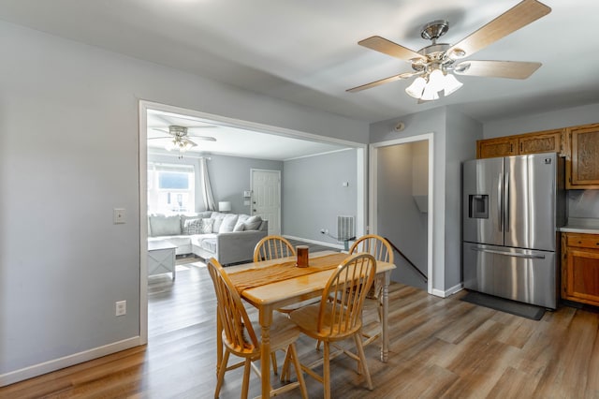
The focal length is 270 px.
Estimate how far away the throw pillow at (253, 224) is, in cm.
541.8
